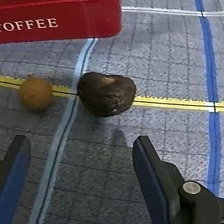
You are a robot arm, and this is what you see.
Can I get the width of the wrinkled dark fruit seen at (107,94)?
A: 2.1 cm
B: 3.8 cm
B
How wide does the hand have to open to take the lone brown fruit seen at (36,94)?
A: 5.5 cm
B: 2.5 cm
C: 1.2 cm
B
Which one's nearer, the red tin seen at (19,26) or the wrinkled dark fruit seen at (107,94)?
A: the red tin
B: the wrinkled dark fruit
B
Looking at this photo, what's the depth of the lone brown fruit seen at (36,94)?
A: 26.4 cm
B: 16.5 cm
B
